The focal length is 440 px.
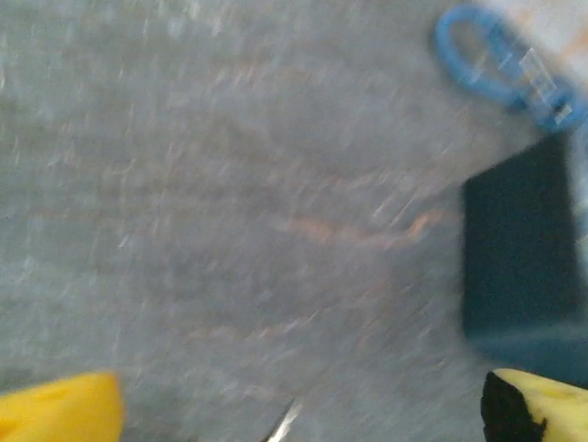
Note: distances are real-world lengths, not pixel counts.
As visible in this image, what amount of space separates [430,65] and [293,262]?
0.212 metres

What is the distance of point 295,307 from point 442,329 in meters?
0.097

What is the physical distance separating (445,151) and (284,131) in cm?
13.1

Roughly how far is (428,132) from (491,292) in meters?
0.120

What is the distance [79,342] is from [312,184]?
0.442 feet

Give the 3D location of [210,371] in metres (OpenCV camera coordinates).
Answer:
(-0.034, 0.061, 0.178)

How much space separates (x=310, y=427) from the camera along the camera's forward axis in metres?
0.192

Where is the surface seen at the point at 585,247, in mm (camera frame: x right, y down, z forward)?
(142, 13, 214)

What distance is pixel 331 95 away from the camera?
270mm

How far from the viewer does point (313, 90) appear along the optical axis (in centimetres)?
26.3

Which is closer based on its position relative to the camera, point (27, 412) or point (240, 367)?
point (27, 412)

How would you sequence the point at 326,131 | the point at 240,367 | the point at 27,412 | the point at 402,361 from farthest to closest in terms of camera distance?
the point at 326,131
the point at 402,361
the point at 240,367
the point at 27,412

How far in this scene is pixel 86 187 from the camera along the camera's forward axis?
178mm

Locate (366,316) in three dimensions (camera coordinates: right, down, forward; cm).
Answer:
(3.7, 4.9, 22.7)

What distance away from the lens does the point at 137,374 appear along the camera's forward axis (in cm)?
16.4

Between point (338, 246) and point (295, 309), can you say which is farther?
point (338, 246)

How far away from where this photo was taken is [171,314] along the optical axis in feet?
0.584

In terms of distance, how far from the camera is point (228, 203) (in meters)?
0.209

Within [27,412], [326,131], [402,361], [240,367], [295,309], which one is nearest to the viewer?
[27,412]

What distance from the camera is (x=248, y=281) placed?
7.89 inches

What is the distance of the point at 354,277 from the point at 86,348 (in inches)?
5.14

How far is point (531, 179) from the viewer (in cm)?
25.6
